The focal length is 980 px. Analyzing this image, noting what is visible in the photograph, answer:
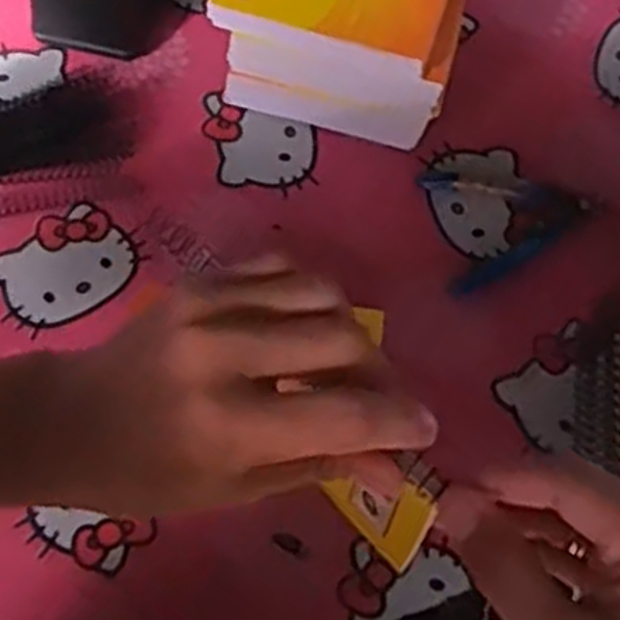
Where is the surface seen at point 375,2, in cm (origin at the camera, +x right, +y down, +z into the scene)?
(3.8, -18.0, 55.5)

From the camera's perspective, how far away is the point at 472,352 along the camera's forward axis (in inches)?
24.03

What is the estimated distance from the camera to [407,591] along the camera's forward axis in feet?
1.844

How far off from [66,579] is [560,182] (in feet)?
1.270

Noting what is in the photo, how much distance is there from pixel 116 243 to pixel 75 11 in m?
0.160

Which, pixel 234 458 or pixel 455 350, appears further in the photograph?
pixel 455 350

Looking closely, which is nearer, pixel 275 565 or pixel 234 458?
pixel 234 458

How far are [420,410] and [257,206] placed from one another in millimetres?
315

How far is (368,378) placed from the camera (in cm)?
33.4

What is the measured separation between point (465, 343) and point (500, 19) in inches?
9.64

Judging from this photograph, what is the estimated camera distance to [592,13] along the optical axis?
0.695 metres

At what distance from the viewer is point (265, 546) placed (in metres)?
0.568

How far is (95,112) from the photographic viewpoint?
0.659 m

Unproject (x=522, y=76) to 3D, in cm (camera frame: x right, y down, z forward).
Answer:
(15.0, -16.4, 67.6)

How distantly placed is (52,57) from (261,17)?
19.2 cm

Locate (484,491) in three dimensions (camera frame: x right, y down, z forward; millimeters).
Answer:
(58, 59, 337)

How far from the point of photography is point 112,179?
0.642 meters

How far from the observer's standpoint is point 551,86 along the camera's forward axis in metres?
0.674

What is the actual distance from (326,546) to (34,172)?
0.300 metres

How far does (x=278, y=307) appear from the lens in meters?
0.339
